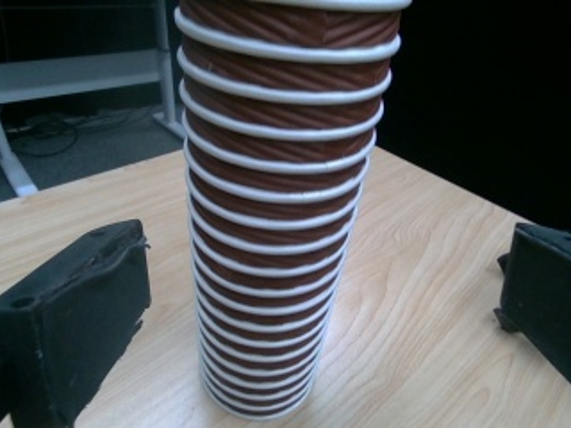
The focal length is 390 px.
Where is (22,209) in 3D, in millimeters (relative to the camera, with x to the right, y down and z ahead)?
(-287, -5, 420)

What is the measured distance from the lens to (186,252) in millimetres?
394

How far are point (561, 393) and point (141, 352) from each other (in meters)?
0.33

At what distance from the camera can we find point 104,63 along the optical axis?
1.73m

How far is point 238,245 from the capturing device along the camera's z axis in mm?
171

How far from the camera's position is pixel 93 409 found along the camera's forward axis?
0.858 feet

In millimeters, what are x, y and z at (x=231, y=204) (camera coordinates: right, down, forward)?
(-23, -4, 163)

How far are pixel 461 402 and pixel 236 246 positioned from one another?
235 mm

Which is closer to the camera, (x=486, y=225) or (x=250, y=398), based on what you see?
(x=250, y=398)

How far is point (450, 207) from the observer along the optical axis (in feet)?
1.66

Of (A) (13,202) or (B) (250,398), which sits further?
(A) (13,202)

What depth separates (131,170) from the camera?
19.92 inches

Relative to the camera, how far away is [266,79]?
12.8cm

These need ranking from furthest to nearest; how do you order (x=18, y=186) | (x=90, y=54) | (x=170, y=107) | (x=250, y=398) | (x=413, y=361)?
1. (x=170, y=107)
2. (x=90, y=54)
3. (x=18, y=186)
4. (x=413, y=361)
5. (x=250, y=398)

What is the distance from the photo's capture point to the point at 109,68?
69.28 inches

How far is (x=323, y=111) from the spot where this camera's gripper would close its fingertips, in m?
0.05

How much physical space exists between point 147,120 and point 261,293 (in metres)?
2.15

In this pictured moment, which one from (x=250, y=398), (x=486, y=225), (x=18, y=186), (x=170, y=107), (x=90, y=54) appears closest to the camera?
(x=250, y=398)

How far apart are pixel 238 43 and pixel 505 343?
0.35 meters

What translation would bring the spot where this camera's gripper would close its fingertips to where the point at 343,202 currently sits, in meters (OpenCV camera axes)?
(0.015, -0.013, 0.056)

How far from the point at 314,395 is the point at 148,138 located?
6.235 ft

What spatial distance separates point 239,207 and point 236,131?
3.5 cm

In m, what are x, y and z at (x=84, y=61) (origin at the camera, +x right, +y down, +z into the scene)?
(-0.873, -0.664, 1.680)

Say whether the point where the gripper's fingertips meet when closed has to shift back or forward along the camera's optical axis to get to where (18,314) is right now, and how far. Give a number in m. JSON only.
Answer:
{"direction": "back", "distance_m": 0.055}

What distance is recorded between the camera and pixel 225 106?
13.9 centimetres

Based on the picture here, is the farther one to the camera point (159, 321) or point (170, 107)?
point (170, 107)

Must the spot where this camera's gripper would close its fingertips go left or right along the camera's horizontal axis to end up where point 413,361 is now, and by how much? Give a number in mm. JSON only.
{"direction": "right", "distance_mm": 95}
